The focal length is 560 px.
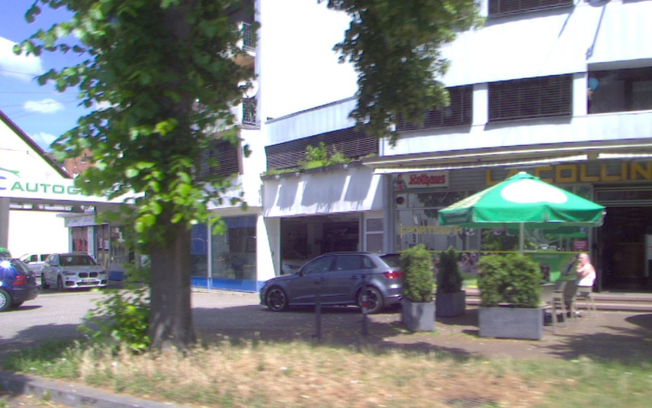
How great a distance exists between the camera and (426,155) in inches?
558

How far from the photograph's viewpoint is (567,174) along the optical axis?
13486mm

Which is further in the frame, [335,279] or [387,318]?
[335,279]

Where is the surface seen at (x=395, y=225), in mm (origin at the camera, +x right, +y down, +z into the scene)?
(1995, 572, 15816)

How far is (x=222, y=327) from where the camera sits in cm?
1140

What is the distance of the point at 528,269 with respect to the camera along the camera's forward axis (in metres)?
8.64

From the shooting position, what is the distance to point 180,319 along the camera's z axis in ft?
21.3

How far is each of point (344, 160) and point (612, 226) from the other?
962 cm

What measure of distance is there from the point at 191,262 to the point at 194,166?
1094 millimetres

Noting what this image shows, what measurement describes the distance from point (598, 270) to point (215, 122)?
11469mm

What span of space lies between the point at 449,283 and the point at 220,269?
1365cm

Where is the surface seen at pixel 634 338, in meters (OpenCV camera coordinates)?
(4.93, 2.05, 8.36)

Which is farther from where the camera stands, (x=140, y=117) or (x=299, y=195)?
(x=299, y=195)

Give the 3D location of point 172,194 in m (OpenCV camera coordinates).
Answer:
(-1.45, -0.07, 5.64)

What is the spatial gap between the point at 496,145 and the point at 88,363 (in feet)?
36.6

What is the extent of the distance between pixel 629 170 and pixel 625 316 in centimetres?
352

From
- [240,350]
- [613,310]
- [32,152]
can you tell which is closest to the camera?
[240,350]

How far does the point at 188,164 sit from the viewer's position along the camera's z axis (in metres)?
5.78

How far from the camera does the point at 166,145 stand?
6489 mm

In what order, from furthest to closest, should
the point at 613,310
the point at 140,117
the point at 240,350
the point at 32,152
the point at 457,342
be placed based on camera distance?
the point at 32,152 > the point at 613,310 > the point at 457,342 > the point at 240,350 > the point at 140,117

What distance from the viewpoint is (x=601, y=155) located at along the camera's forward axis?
12136 mm

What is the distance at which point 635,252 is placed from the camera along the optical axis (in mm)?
15341

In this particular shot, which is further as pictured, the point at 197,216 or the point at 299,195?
the point at 299,195
